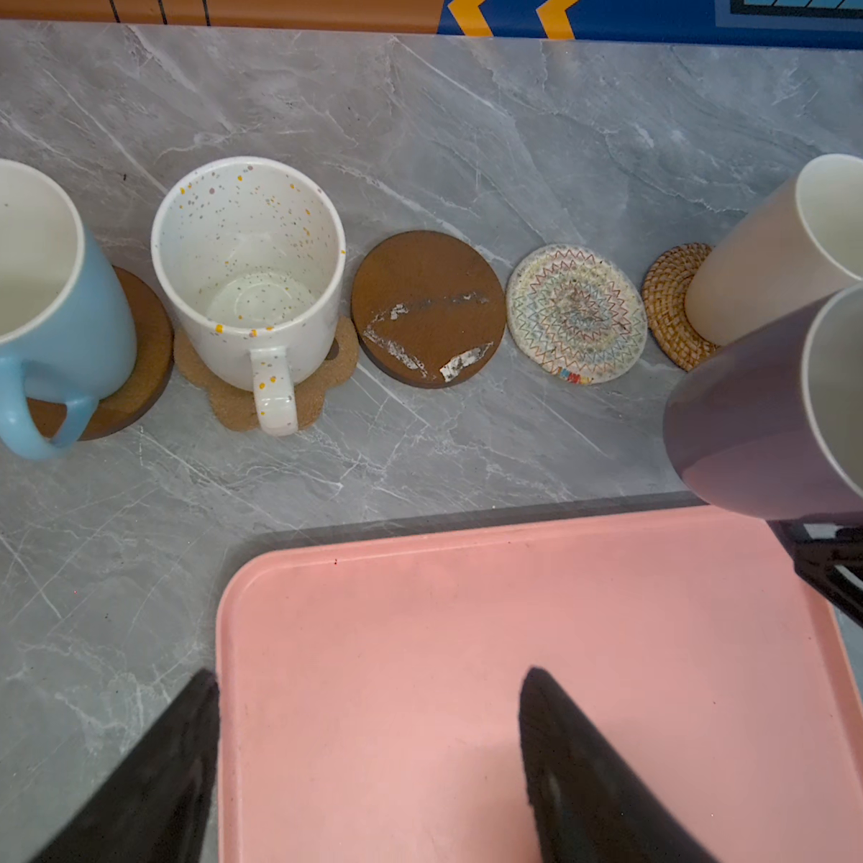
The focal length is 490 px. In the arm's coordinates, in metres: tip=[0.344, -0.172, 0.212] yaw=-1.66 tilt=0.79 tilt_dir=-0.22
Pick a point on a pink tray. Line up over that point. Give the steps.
Pink tray: at (382, 642)
Going straight down, the gripper lands at: (321, 631)
Offset right in the image ≈ 0.035 m
Offset up in the image ≈ -0.006 m
Image right, in the arm's axes = (cos(yaw), sin(yaw)) = (cos(-1.66), sin(-1.66)) = (-0.089, -0.996)
Image up, in the arm's axes = (-sin(yaw), cos(yaw)) = (0.996, -0.089)
Move = offset right · image right + offset up · image up = 0.035 · (-0.089, -0.996) + (-0.006) · (0.996, -0.089) = (-0.009, -0.034) m
Target = tip + move = (0.344, -0.172) + (-0.009, -0.034) = (0.335, -0.206) m
Distance to move = √((-0.009)² + (-0.034)²) = 0.035 m
Lined up before moving (within 0.02 m)? 0.035 ≥ 0.02, so no
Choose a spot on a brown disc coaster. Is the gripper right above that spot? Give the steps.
Brown disc coaster: at (429, 313)
Going straight down, the gripper lands at: (321, 631)
Offset right in the image ≈ 0.067 m
Offset up in the image ≈ 0.190 m
Image right, in the arm's axes = (cos(yaw), sin(yaw)) = (cos(-1.66), sin(-1.66)) = (-0.089, -0.996)
Image up, in the arm's axes = (-sin(yaw), cos(yaw)) = (0.996, -0.089)
Move = offset right · image right + offset up · image up = 0.067 · (-0.089, -0.996) + 0.190 · (0.996, -0.089) = (0.183, -0.084) m
Target = tip + move = (0.344, -0.172) + (0.183, -0.084) = (0.527, -0.256) m
Distance to move = √(0.183² + (-0.084)²) = 0.201 m
Lined up (within 0.02 m)? 0.201 ≥ 0.02, so no
